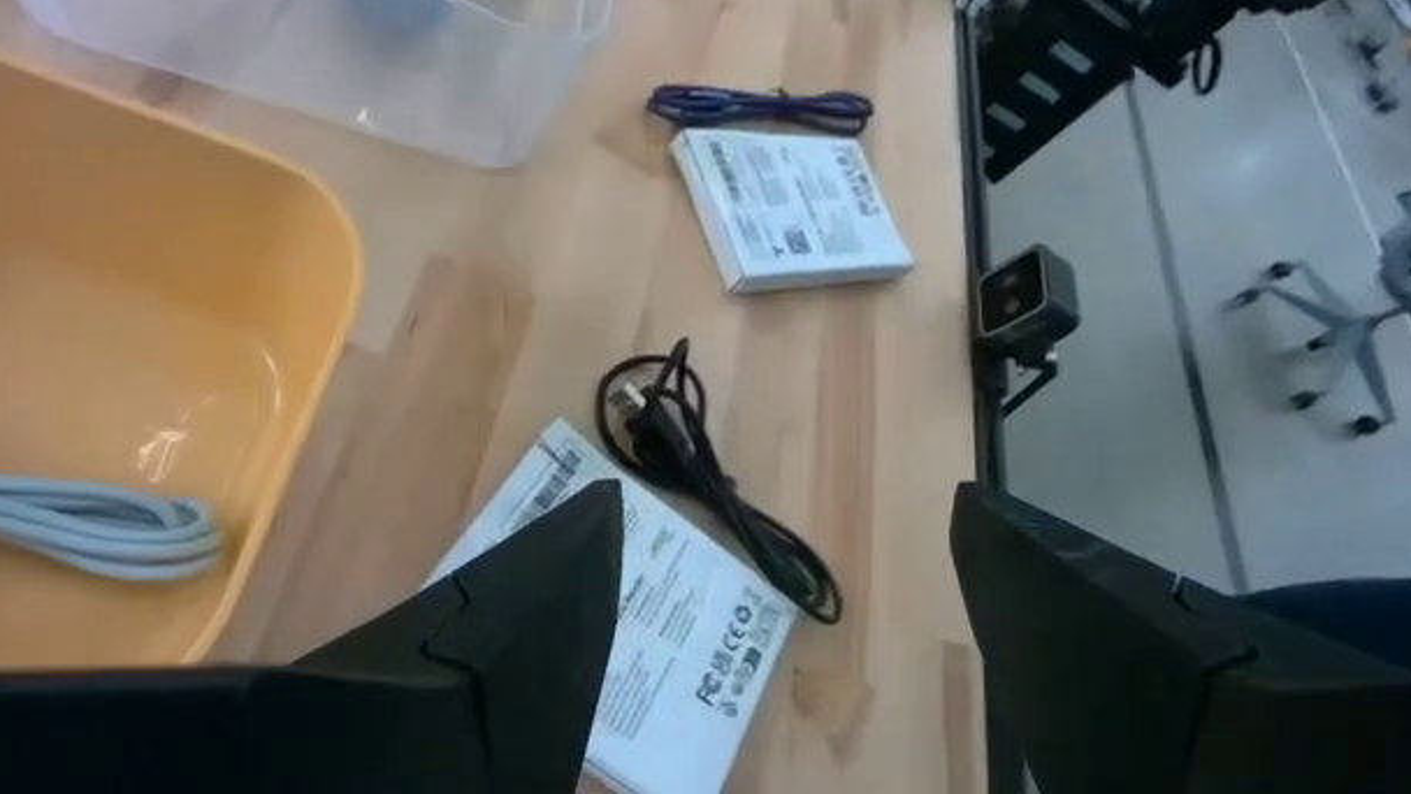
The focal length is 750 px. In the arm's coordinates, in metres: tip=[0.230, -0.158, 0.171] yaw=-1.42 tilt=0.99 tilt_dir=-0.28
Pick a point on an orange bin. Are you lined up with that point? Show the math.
Orange bin: at (168, 249)
Going straight down, the gripper lands at: (473, 666)
Error right in the picture ≈ -0.109 m
Error up in the picture ≈ 0.099 m
Picture right, in the arm's axes = (cos(yaw), sin(yaw)) = (cos(-1.42), sin(-1.42)) = (0.150, -0.989)
Picture up, in the arm's axes = (-sin(yaw), cos(yaw)) = (0.989, 0.150)
Move = error right · picture right + error up · picture up = -0.109 · (0.150, -0.989) + 0.099 · (0.989, 0.150) = (0.082, 0.123) m
Goal = tip + move = (0.230, -0.158) + (0.082, 0.123) = (0.312, -0.035) m
Distance to move = √(0.082² + 0.123²) = 0.148 m
Lined up (within 0.02 m)? 0.148 ≥ 0.02, so no
